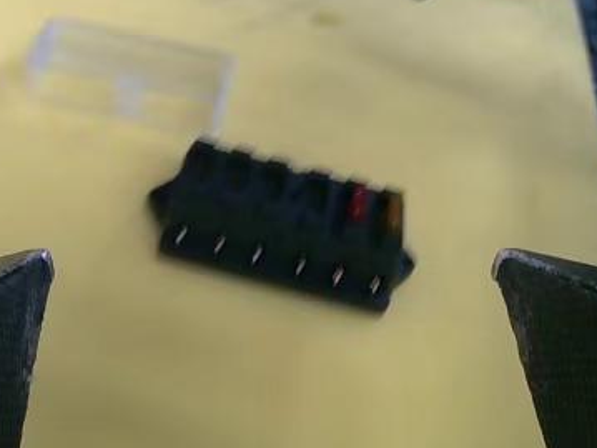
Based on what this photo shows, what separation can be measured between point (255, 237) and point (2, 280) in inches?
6.30

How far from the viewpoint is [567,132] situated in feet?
1.23

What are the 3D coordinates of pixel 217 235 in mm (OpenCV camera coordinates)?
(-30, 4, 236)

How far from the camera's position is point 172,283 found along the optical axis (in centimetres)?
24.8

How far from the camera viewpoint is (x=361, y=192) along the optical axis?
0.25m

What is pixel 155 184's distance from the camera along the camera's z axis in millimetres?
276

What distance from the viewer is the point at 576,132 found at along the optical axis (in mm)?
376

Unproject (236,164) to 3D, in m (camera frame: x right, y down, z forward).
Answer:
(-0.024, -0.022, 0.247)

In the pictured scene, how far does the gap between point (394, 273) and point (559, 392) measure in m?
0.15

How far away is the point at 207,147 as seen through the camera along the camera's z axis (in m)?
0.25

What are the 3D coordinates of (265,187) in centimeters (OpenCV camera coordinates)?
(-1.3, -1.3, 24.3)

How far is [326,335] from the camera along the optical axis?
0.816 feet

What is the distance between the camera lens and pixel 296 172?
25.1 centimetres

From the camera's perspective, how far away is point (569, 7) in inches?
18.94

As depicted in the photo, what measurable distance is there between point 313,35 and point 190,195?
0.18 m

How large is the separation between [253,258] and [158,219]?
1.65 inches

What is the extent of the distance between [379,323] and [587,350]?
17.7 cm
